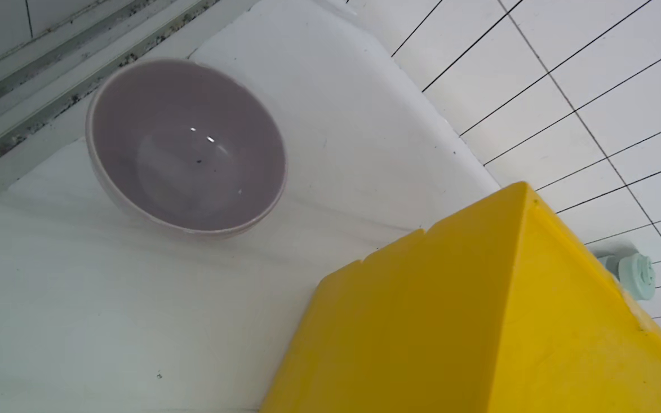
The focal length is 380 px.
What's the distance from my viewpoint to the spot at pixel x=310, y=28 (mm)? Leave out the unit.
450
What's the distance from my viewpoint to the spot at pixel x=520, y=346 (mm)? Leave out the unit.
134
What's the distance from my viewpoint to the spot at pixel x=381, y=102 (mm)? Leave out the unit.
466
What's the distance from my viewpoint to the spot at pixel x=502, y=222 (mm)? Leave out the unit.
166
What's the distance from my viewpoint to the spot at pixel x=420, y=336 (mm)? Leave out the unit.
169
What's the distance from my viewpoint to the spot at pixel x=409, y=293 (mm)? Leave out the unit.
200
